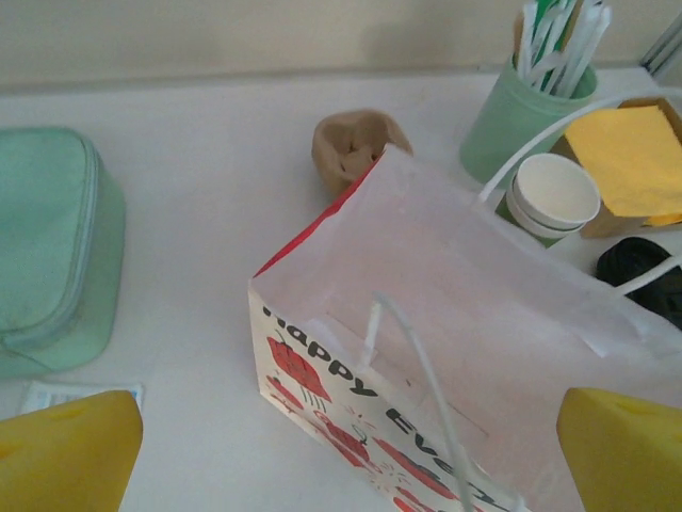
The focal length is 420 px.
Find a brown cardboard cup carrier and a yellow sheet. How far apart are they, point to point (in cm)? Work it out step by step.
Brown cardboard cup carrier: pixel (348, 139), depth ≈ 51.5 cm
Yellow sheet: pixel (629, 148), depth ≈ 59.7 cm
Difference in the image plane ≈ 40.5 cm
Depth difference = 59.7 - 51.5 = 8.2 cm
Total distance = sqrt(difference in the image plane^2 + depth difference^2) = sqrt(40.5^2 + 8.2^2) = 41.3 cm
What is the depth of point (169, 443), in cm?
38.2
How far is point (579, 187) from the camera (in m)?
0.43
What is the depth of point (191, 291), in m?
0.45
